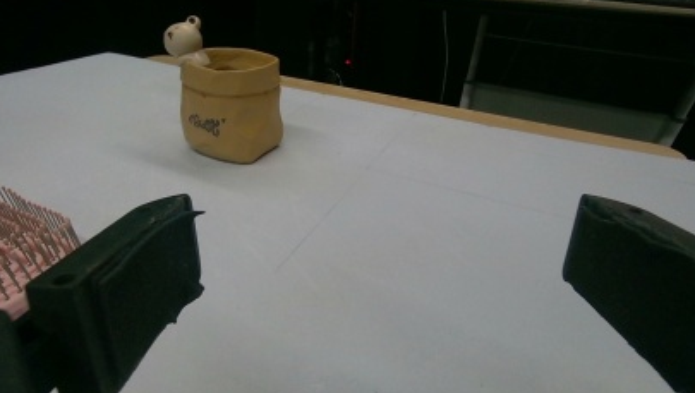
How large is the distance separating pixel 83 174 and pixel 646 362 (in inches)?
14.61

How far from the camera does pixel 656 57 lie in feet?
4.23

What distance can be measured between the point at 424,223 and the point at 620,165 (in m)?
0.22

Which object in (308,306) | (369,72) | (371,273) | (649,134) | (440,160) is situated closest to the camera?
(308,306)

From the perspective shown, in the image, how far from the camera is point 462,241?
0.24 metres

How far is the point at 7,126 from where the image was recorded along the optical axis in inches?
13.80

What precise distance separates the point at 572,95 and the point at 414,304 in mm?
1633

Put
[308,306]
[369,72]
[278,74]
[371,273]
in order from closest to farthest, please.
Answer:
1. [308,306]
2. [371,273]
3. [278,74]
4. [369,72]

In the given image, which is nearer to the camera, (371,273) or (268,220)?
(371,273)

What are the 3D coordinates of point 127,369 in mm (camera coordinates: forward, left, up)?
(63, 37, -29)

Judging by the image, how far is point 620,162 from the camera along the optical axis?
34.2 cm

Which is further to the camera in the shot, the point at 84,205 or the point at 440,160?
the point at 440,160

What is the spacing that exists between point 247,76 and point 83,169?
0.494 ft

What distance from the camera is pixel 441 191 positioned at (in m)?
0.29

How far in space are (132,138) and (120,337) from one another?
33.2 cm

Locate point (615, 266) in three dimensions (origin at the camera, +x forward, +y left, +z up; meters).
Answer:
(0.075, -0.054, -0.014)

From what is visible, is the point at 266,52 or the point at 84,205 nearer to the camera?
the point at 84,205

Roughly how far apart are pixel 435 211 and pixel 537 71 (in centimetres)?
151.7

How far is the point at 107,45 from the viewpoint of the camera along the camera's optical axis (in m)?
1.27

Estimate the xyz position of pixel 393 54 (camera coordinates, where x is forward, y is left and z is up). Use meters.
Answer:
(1.703, -0.213, 0.652)

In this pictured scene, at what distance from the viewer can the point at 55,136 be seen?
33.7 centimetres

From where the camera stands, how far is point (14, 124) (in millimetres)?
356

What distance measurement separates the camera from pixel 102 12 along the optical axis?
1.23 m
